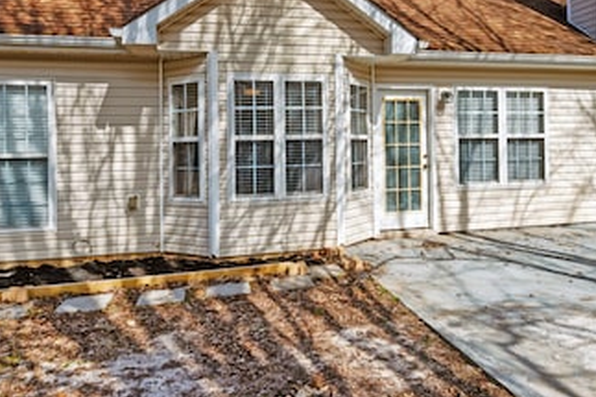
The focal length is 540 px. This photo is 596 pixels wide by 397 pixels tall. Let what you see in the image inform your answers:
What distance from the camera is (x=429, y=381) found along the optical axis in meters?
3.54

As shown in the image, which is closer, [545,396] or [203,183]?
[545,396]

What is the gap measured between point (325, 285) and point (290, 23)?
3.33 meters

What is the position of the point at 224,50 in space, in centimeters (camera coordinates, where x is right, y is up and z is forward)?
(-89, 184, 672)

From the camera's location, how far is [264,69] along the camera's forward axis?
6.83 meters

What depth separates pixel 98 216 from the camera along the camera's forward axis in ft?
24.1

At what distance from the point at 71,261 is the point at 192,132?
232 centimetres

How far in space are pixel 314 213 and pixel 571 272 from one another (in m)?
3.20

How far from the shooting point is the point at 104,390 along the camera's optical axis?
368 centimetres

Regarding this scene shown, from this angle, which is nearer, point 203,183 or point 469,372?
point 469,372

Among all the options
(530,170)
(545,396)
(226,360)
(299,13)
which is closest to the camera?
(545,396)

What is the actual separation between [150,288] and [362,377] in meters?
3.14

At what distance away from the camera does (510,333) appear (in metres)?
4.28

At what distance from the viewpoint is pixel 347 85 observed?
718cm

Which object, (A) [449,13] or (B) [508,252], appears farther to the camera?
(A) [449,13]

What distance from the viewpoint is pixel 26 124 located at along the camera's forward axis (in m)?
7.06

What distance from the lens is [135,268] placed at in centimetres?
685

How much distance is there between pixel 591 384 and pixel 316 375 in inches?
69.7

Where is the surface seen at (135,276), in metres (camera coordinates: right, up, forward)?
(-1.86, -0.89, 6.47)

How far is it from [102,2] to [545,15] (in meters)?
7.80

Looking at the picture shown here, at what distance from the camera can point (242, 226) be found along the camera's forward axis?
6.91m

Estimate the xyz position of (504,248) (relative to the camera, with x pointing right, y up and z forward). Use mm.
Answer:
(2915, -694, 7399)

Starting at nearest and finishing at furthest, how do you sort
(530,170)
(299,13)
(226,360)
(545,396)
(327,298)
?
1. (545,396)
2. (226,360)
3. (327,298)
4. (299,13)
5. (530,170)
